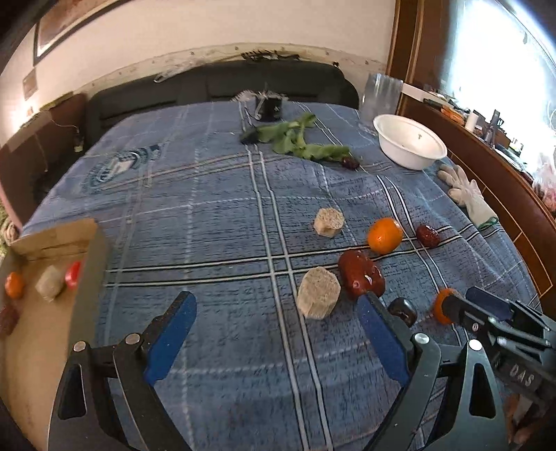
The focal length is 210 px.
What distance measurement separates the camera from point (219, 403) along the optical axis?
99 mm

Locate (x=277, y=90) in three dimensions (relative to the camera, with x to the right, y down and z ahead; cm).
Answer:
(0.0, -80.7, 100.6)

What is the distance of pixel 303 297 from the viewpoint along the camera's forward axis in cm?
13.9

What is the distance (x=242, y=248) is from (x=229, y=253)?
1.2 cm

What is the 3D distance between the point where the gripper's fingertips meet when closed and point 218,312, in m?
0.049

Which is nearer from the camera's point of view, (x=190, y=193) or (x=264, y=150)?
(x=190, y=193)

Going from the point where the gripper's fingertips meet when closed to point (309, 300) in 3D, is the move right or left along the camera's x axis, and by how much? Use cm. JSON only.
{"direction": "right", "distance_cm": 2.1}

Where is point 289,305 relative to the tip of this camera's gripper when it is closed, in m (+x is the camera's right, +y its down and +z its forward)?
(0.010, 0.019, 0.021)

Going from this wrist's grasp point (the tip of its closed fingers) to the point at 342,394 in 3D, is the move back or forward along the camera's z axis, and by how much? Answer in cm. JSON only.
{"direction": "back", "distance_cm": 2.5}

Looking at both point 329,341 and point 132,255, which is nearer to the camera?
point 329,341

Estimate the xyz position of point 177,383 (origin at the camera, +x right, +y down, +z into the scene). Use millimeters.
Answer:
(-66, 99, 104)

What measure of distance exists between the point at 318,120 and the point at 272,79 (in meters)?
0.838

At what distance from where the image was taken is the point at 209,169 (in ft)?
0.842

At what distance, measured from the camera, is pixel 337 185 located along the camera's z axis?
241mm

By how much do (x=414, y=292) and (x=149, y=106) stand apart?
144.7 centimetres

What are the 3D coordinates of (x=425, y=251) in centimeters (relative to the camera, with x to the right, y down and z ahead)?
(16.3, 2.0, 19.3)

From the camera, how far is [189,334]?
0.424 ft

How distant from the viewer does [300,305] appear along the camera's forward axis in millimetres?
144

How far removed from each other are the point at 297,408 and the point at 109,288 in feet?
0.582

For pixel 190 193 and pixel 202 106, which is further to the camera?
pixel 202 106

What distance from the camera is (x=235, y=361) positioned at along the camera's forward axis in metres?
0.121

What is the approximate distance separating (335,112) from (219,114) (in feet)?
0.946

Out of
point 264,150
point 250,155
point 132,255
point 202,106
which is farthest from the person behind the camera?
point 202,106

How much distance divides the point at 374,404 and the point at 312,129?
426mm

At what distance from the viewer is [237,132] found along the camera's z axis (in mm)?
348

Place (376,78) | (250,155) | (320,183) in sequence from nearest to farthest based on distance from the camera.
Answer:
(320,183), (250,155), (376,78)

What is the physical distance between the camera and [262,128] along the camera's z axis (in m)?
0.330
